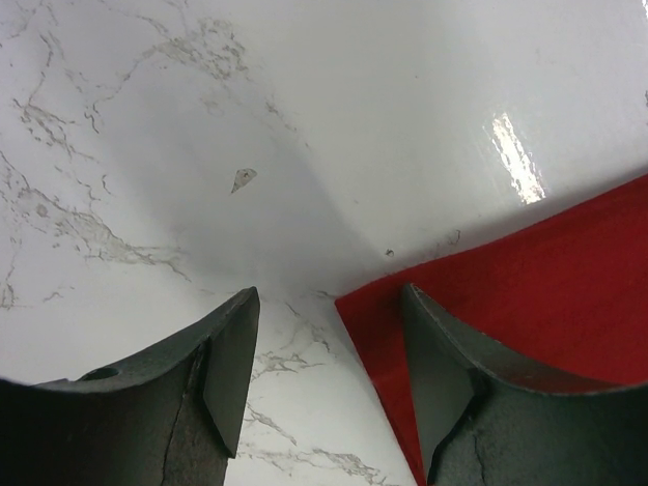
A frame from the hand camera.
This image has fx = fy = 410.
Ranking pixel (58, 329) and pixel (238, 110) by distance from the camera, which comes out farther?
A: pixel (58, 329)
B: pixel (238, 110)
A
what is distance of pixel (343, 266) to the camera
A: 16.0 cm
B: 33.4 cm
A
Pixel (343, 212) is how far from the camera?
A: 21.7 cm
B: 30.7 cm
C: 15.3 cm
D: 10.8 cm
C
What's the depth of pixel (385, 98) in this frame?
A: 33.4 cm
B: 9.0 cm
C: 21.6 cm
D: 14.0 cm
D
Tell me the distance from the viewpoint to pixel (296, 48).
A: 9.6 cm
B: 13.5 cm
B
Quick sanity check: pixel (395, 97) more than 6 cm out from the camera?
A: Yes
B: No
A
